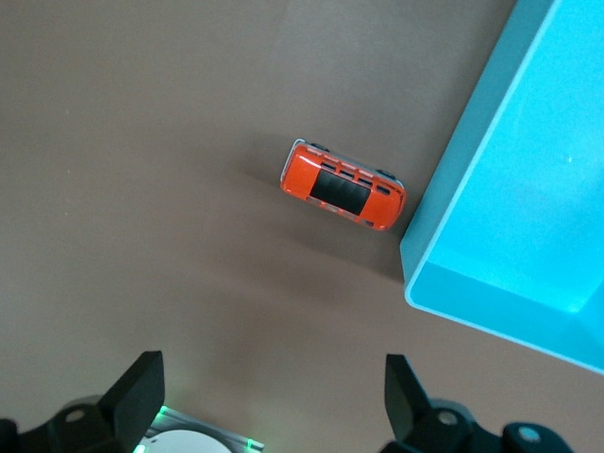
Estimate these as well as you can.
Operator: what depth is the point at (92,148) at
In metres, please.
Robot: 0.402 m
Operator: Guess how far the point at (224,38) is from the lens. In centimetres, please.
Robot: 35.5 cm
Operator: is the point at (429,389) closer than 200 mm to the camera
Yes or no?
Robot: No
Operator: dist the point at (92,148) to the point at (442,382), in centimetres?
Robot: 48.5 cm
